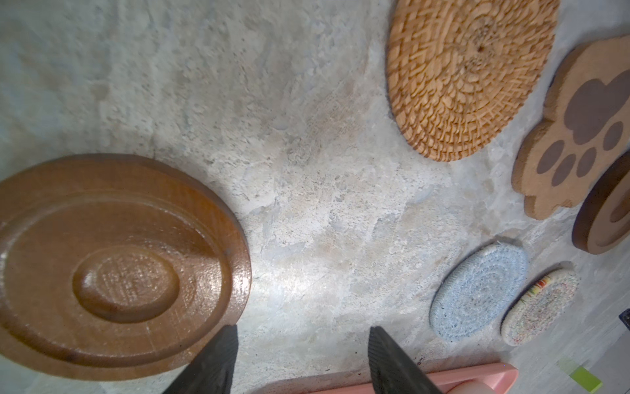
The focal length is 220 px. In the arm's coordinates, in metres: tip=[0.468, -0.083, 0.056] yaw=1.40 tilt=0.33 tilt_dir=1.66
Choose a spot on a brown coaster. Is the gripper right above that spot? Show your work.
Brown coaster: pixel (125, 274)
Where the gripper would land: (278, 270)
Gap right in the image: about -0.072 m
Gap up in the image: about 0.019 m
Image right, in the arm's axes = (cos(yaw), sin(yaw)) = (cos(1.40), sin(1.40)) = (0.170, 0.985)
Image up, in the arm's axes = (-sin(yaw), cos(yaw)) = (-0.985, 0.170)
Move = gap right * image right + gap up * image up = -0.072 * (0.170, 0.985) + 0.019 * (-0.985, 0.170) = (-0.031, -0.068) m
Goal = tip + move = (0.468, -0.083) + (-0.031, -0.068) = (0.437, -0.151) m
Distance to move = sqrt((-0.031)^2 + (-0.068)^2) = 0.075 m
Lined up (within 0.02 m)? 0.075 >= 0.02, so no
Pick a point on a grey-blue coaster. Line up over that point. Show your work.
Grey-blue coaster: pixel (482, 285)
Where the gripper would land: (278, 270)
Gap right in the image: about 0.185 m
Gap up in the image: about -0.050 m
Image right, in the arm's axes = (cos(yaw), sin(yaw)) = (cos(1.40), sin(1.40)) = (0.170, 0.985)
Image up, in the arm's axes = (-sin(yaw), cos(yaw)) = (-0.985, 0.170)
Move = gap right * image right + gap up * image up = 0.185 * (0.170, 0.985) + (-0.050) * (-0.985, 0.170) = (0.081, 0.174) m
Goal = tip + move = (0.468, -0.083) + (0.081, 0.174) = (0.549, 0.091) m
Distance to move = sqrt(0.081^2 + 0.174^2) = 0.192 m
Lined up to begin with (within 0.02 m)? 0.192 >= 0.02, so no
